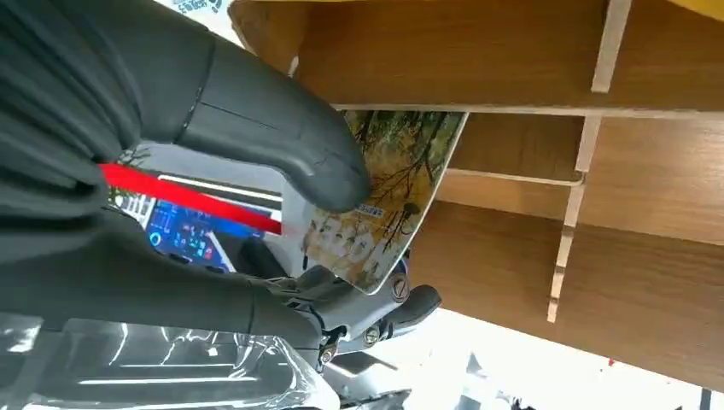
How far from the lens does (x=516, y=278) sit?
220 mm

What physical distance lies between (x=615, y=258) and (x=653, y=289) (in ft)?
0.073

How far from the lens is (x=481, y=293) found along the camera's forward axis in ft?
0.735

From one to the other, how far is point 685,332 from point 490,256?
0.322 ft

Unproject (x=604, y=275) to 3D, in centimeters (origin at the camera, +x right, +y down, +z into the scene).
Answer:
(13.3, 3.7, 20.1)

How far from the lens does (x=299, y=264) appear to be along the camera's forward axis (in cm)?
113.6

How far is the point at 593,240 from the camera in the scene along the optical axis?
0.212m

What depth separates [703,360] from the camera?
16.9 cm

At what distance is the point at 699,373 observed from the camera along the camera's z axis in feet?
0.547

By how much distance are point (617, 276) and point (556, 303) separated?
39 millimetres

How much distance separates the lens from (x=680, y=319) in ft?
0.588

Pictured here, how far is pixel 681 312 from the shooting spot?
180 mm

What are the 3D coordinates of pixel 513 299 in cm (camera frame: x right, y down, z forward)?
(8.8, 5.4, 21.4)

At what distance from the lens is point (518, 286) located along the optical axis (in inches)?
8.54

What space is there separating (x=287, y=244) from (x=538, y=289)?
1028 millimetres

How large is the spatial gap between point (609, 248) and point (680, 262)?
31mm

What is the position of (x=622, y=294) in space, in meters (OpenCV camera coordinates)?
(0.138, 0.046, 0.194)
